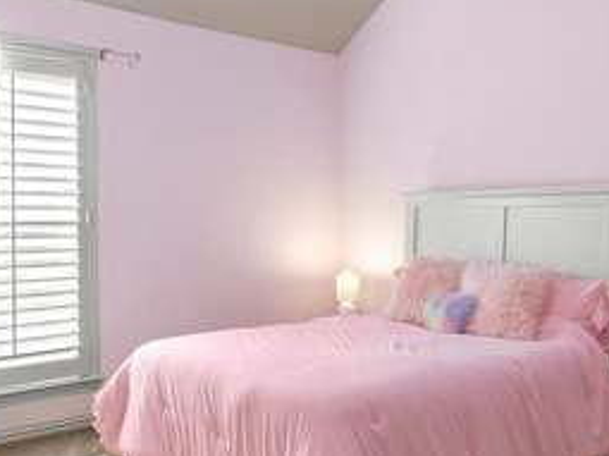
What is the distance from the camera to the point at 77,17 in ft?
12.9

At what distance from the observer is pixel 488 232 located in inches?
156

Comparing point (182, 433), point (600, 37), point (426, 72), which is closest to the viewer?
point (182, 433)

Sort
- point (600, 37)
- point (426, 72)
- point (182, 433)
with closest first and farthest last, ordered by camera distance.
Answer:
point (182, 433)
point (600, 37)
point (426, 72)

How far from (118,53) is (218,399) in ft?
7.88

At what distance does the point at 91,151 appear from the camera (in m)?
3.99

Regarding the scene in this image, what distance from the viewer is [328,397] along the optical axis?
2.24 metres

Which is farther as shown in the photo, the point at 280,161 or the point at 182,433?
the point at 280,161

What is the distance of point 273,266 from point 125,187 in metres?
1.24

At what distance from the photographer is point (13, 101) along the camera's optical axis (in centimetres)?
371

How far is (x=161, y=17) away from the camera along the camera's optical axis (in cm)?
427

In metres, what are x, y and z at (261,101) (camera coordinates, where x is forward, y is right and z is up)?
(4.76, -0.30, 0.89)

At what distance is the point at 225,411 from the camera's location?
2.51 meters

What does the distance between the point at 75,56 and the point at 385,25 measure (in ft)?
6.96

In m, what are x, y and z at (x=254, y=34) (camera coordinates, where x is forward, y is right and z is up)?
(4.68, -0.35, 1.34)

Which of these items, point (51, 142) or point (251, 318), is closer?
point (51, 142)

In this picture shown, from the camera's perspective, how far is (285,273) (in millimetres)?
4915

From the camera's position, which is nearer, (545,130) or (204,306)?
(545,130)

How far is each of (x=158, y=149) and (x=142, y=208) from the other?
1.29 ft

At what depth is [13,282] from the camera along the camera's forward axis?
373 centimetres

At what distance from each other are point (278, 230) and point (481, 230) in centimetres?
151

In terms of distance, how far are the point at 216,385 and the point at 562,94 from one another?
97.2 inches

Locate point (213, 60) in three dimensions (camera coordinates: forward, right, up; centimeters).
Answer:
(453, -61, 112)
